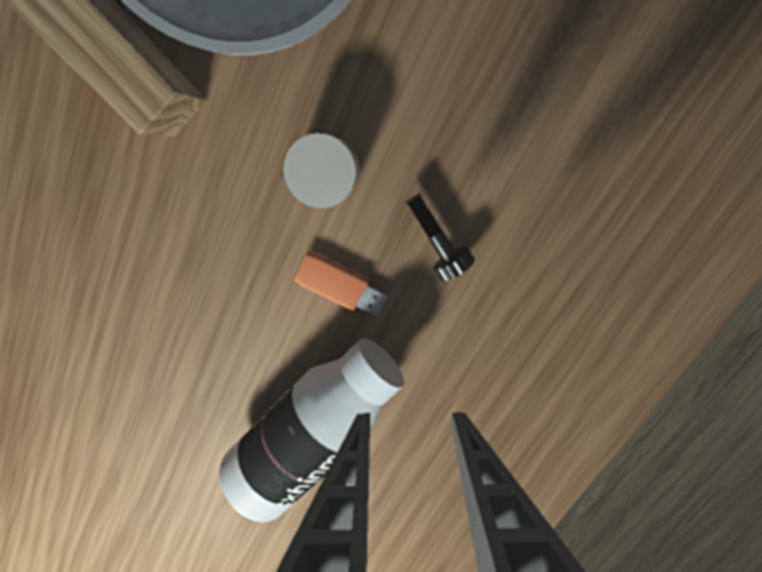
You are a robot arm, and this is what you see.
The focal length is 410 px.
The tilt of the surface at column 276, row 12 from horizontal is 0 deg.
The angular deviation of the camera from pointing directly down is 18 deg.
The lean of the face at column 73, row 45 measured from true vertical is 90 deg.
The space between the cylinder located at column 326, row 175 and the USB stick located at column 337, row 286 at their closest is 0.025 meters.
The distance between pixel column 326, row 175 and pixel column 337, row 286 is 0.057 meters.
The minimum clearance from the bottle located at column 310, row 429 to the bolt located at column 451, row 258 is 0.046 meters.
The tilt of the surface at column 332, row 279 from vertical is 90 deg.
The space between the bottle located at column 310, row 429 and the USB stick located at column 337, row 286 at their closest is 0.012 meters.
